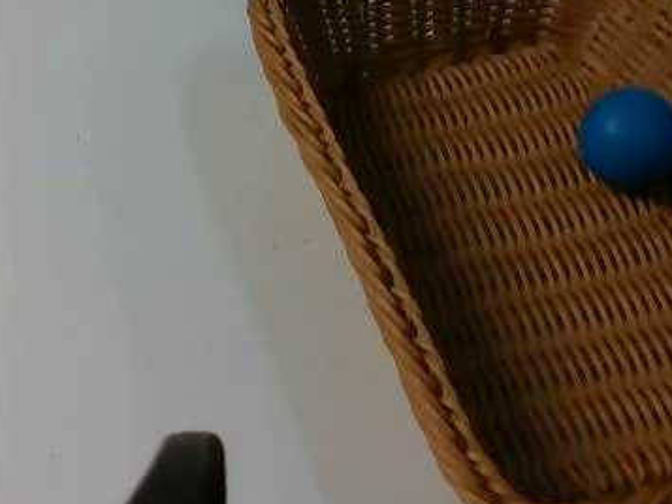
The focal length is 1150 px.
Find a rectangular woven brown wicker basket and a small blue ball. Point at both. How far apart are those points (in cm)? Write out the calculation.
Rectangular woven brown wicker basket: pixel (635, 371), depth ~ 46.3 cm
Small blue ball: pixel (631, 132), depth ~ 50.0 cm
Offset in the image plane ~ 9.7 cm
Depth offset = 50.0 - 46.3 = 3.7 cm
Distance = sqrt(offset in the image plane**2 + depth offset**2) = sqrt(9.7**2 + 3.7**2) = 10.4 cm
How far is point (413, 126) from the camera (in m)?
0.548
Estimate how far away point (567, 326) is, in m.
0.476
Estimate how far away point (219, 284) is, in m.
0.492
